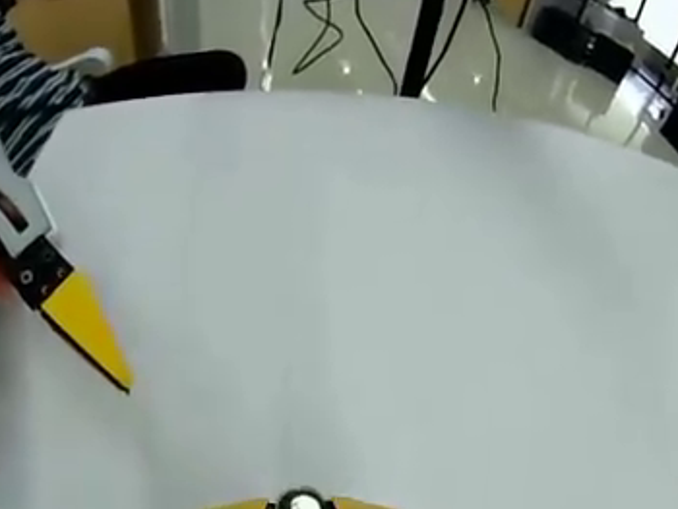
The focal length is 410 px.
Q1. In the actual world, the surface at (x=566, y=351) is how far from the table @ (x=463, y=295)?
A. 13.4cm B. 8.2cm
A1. B

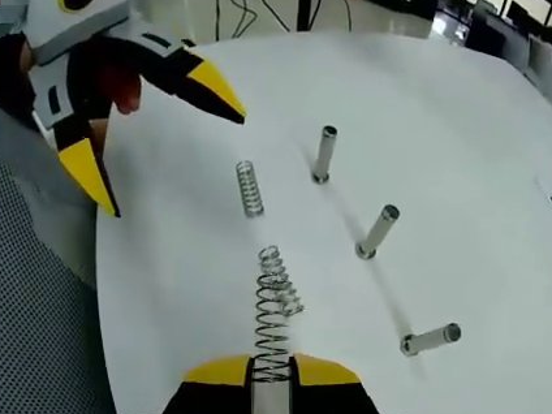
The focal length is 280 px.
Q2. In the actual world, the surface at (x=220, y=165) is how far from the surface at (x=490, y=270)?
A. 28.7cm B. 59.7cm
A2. A

